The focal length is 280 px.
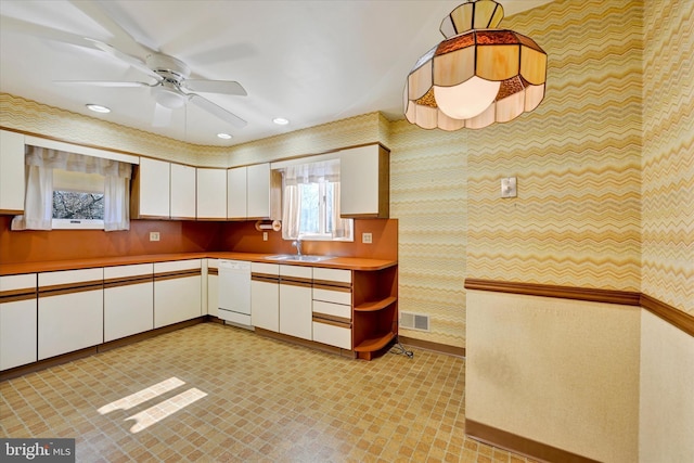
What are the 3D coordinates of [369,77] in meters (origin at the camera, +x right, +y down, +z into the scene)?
(0.18, -1.26, 2.31)

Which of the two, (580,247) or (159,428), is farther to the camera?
(159,428)

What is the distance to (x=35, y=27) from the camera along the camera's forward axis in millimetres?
1375

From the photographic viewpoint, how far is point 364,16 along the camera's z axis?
1.65 metres

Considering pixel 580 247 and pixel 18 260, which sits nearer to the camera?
pixel 580 247

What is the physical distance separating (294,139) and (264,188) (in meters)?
0.78

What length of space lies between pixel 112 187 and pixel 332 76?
3.03 m

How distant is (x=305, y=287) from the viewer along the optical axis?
301 cm

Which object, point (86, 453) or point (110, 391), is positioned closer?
point (86, 453)

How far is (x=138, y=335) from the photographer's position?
3162 millimetres

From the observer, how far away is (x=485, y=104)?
47.5 inches

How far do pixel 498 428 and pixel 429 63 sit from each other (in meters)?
1.96

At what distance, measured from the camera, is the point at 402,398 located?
212 cm

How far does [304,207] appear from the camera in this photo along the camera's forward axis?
3760 mm

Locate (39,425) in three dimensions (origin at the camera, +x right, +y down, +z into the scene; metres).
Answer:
(-1.95, 1.23, 1.79)

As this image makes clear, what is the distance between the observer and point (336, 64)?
2.12m

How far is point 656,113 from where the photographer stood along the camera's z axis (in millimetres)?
1231

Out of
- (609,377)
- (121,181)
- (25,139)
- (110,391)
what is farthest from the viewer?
(121,181)

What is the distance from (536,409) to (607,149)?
1433 millimetres

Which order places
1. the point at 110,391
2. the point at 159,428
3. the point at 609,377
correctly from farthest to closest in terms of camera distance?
the point at 110,391, the point at 159,428, the point at 609,377

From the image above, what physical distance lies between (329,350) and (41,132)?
11.7 feet

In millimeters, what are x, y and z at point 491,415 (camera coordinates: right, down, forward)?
(861, 1096, 1680)

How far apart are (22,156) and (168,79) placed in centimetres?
185
